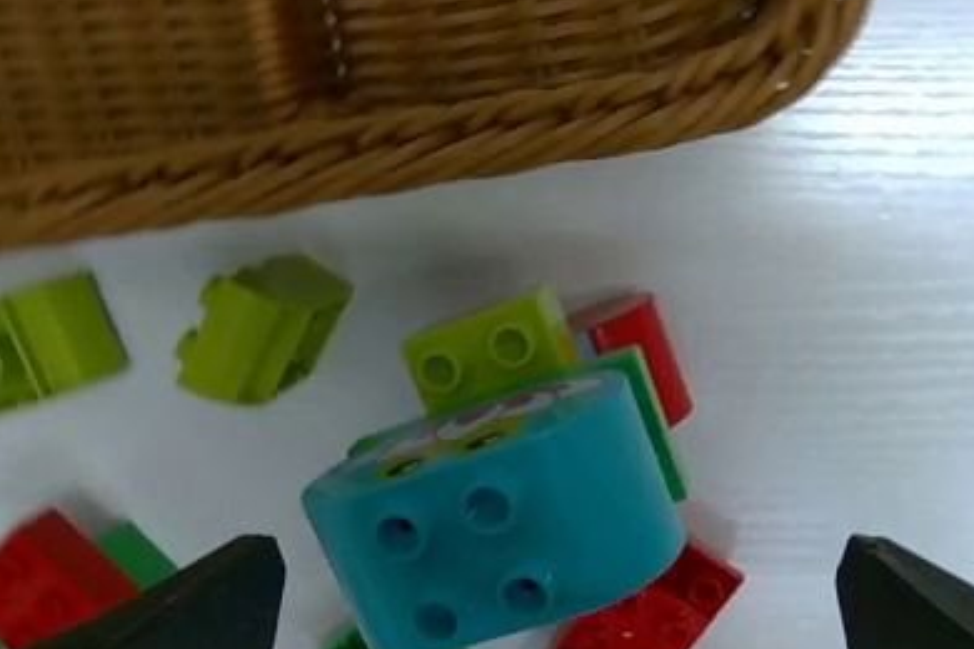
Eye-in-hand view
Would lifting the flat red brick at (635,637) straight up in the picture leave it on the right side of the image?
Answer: yes
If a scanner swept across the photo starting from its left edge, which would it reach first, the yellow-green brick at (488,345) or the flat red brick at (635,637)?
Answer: the yellow-green brick
